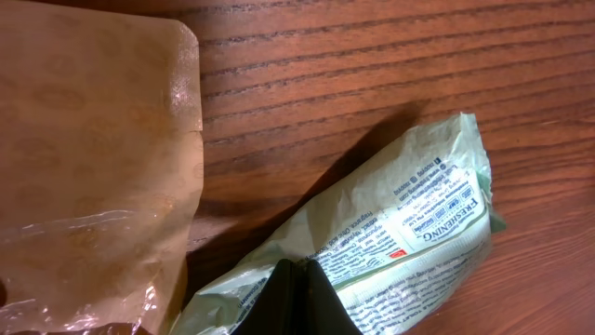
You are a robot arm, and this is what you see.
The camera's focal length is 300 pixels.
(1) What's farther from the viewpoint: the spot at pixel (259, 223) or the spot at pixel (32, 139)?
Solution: The spot at pixel (259, 223).
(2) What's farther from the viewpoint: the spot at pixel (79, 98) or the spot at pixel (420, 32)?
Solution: The spot at pixel (420, 32).
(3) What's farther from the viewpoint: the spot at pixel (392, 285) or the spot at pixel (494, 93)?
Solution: The spot at pixel (494, 93).
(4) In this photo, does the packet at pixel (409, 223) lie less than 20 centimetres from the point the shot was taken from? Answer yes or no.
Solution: Yes.
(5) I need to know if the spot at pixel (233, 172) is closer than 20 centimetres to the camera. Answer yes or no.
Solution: Yes.
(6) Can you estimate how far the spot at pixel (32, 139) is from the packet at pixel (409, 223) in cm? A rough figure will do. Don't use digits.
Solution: Ten centimetres.
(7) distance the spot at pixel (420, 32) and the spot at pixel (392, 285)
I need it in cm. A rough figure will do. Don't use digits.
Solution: Nine centimetres.
